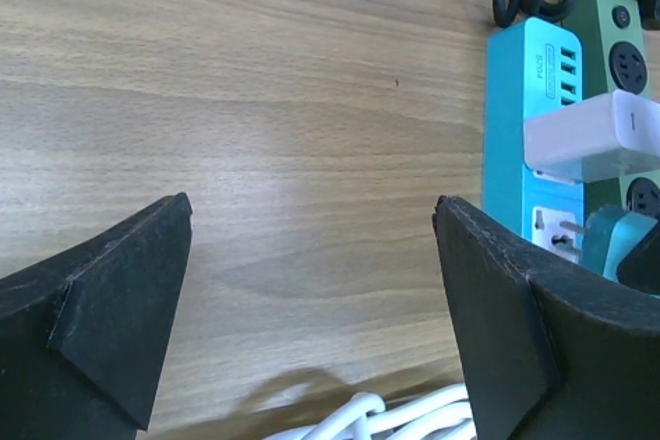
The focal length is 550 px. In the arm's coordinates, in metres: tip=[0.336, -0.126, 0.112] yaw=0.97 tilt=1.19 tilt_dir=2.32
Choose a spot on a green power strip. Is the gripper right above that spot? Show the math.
Green power strip: pixel (604, 18)
Going straight down, the gripper lands at: (212, 234)
Offset right in the image ≈ 0.239 m
Offset up in the image ≈ 0.142 m
Image right, in the arm's axes = (cos(yaw), sin(yaw)) = (cos(0.97), sin(0.97)) = (0.565, 0.825)
Image up, in the arm's axes = (-sin(yaw), cos(yaw)) = (-0.825, 0.565)
Move = offset right × image right + offset up × image up = 0.239 × (0.565, 0.825) + 0.142 × (-0.825, 0.565) = (0.018, 0.277) m
New position = tip + move = (0.336, -0.126) + (0.018, 0.277) = (0.354, 0.151) m
Distance to move = √(0.018² + 0.277²) = 0.278 m
Lined up (within 0.02 m)? 0.278 ≥ 0.02, so no
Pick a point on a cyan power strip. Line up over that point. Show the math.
Cyan power strip: pixel (533, 69)
Going straight down, the gripper lands at: (212, 234)
Offset right in the image ≈ 0.171 m
Offset up in the image ≈ 0.095 m
Image right, in the arm's axes = (cos(yaw), sin(yaw)) = (cos(0.97), sin(0.97)) = (0.565, 0.825)
Image up, in the arm's axes = (-sin(yaw), cos(yaw)) = (-0.825, 0.565)
Move = offset right × image right + offset up × image up = 0.171 × (0.565, 0.825) + 0.095 × (-0.825, 0.565) = (0.018, 0.195) m
New position = tip + move = (0.336, -0.126) + (0.018, 0.195) = (0.354, 0.069) m
Distance to move = √(0.018² + 0.195²) = 0.196 m
Lined up to begin with (within 0.02 m)? 0.196 ≥ 0.02, so no
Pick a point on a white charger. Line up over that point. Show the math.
White charger: pixel (614, 134)
Going straight down, the gripper lands at: (212, 234)
Offset right in the image ≈ 0.161 m
Offset up in the image ≈ 0.043 m
Image right, in the arm's axes = (cos(yaw), sin(yaw)) = (cos(0.97), sin(0.97)) = (0.565, 0.825)
Image up, in the arm's axes = (-sin(yaw), cos(yaw)) = (-0.825, 0.565)
Move = offset right × image right + offset up × image up = 0.161 × (0.565, 0.825) + 0.043 × (-0.825, 0.565) = (0.055, 0.157) m
New position = tip + move = (0.336, -0.126) + (0.055, 0.157) = (0.391, 0.031) m
Distance to move = √(0.055² + 0.157²) = 0.166 m
Lined up to begin with (within 0.02 m)? 0.166 ≥ 0.02, so no
